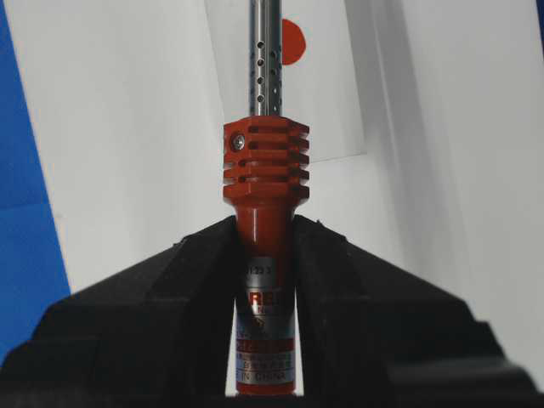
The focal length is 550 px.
how far away is point (178, 314) from the camera in this shot
[inches] No need to be exact.
Around 3 in.
Tell me how far it is between point (124, 155) and point (178, 314). [inches] No need to be exact.
Around 7 in.
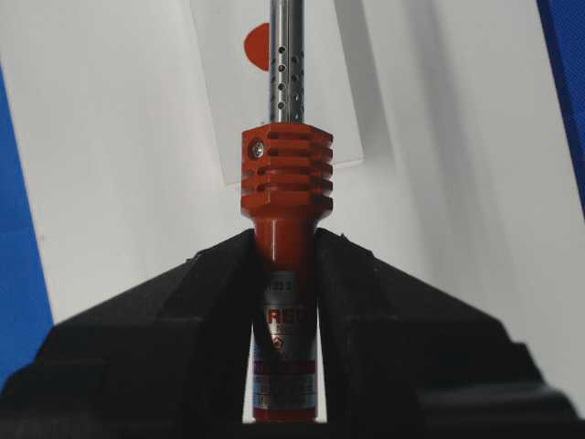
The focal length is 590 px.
how far away is point (278, 100) from the camera in this shot
[inches] No need to be exact.
Around 6 in.
Tell me how far it is between point (160, 287) and point (526, 326). [inches] No need to be exact.
Around 7 in.
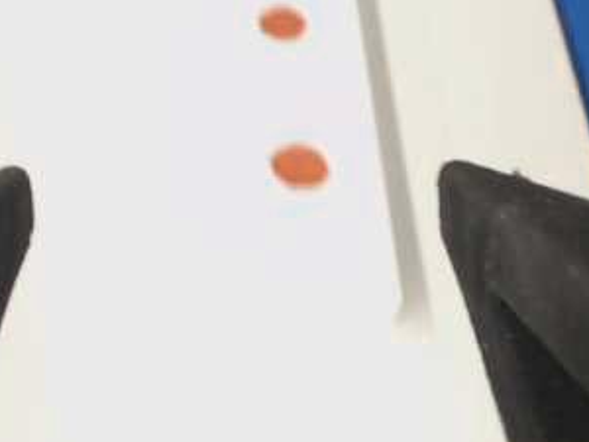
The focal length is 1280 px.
how far away is point (191, 411) from the camera in this shot
[inches] No need to be exact.
Around 15 in.
Tell me how far it is between point (419, 228) and point (387, 387). [inches] No need to be exact.
Around 2 in.
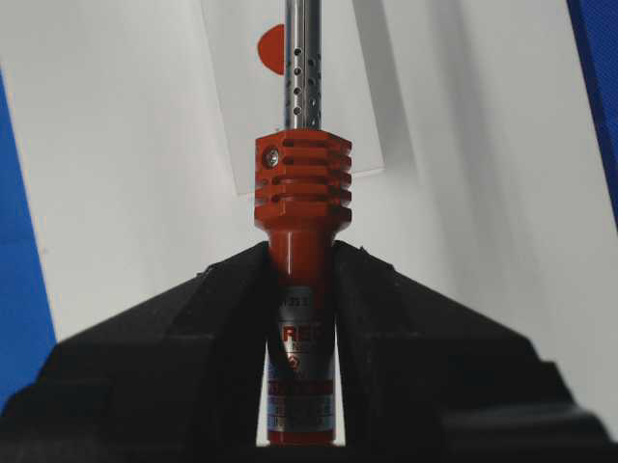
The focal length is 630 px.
how far away is point (286, 235) from the camera in this shot
[inches] No need to be exact.
Around 6 in.
Tell me how far it is between point (379, 167) and point (563, 430). [inches] No need to be exact.
Around 7 in.
